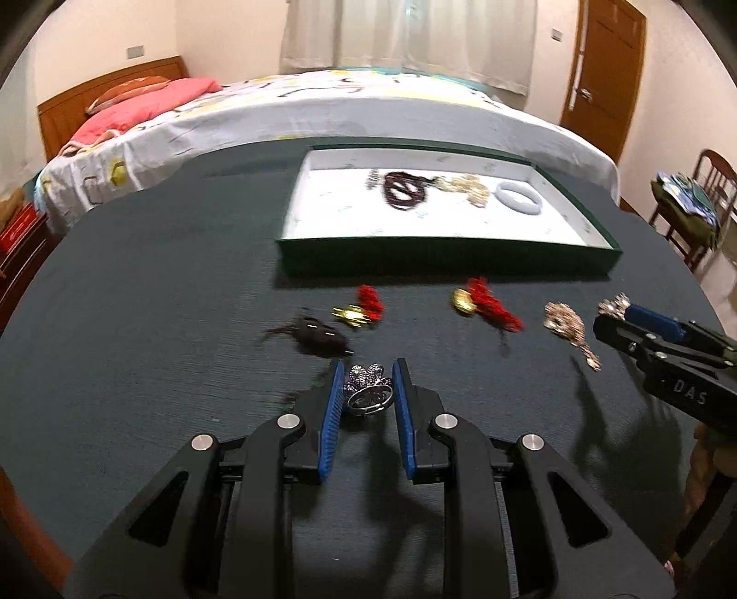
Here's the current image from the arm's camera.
Taking depth into account, the surface at <405, 330> and the surface at <370, 438> are 72 mm apart.
Measured point to point, the surface at <439, 461> and the surface at <400, 341> are 107 mm apart.
From the surface at <412, 402> to the surface at <192, 181> it is 431 mm.
The distance from the camera to the surface at <315, 125> is 497 mm.
From the look of it, the surface at <439, 461> is 65 mm from the camera.
The surface at <192, 181> is at a depth of 341 mm.
